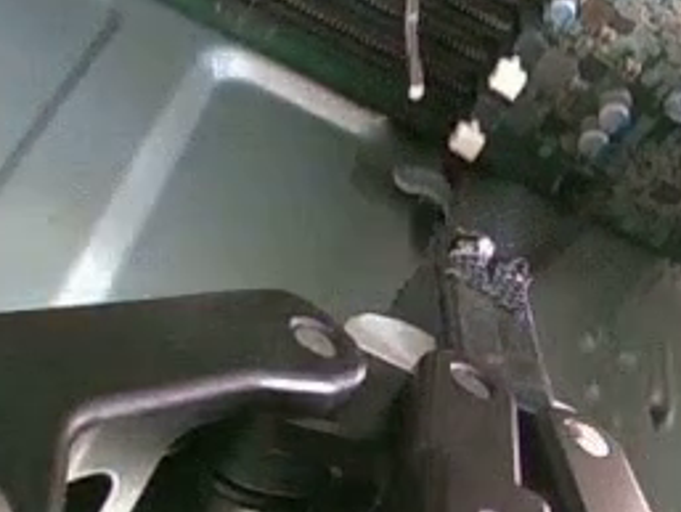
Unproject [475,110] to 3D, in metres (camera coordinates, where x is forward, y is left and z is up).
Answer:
(0.266, -0.034, 0.036)

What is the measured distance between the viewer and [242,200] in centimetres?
24.9

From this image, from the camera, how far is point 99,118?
0.243m

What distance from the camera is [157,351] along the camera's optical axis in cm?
9.9

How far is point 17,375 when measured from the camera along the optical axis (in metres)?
0.087

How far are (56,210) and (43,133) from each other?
0.023 meters

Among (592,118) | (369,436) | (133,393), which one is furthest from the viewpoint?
(592,118)

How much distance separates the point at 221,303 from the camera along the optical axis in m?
0.110

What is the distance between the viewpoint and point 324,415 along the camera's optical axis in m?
0.110

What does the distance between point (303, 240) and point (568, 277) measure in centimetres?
7.5

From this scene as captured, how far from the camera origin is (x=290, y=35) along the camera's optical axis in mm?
282

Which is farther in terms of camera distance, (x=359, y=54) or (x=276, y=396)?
(x=359, y=54)

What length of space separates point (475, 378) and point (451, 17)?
162 millimetres

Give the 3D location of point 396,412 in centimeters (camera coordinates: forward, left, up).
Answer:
(11.9, -0.6, -1.8)

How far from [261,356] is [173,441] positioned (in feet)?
0.042

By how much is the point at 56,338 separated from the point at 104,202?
13.4cm

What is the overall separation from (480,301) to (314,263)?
0.329 feet

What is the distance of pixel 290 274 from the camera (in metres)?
0.238

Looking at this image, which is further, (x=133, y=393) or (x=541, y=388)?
(x=541, y=388)

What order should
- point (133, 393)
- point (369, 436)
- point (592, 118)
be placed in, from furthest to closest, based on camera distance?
point (592, 118) > point (369, 436) > point (133, 393)

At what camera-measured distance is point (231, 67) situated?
11.17 inches

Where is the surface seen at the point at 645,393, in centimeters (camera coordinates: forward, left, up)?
(23.2, -6.9, -3.1)
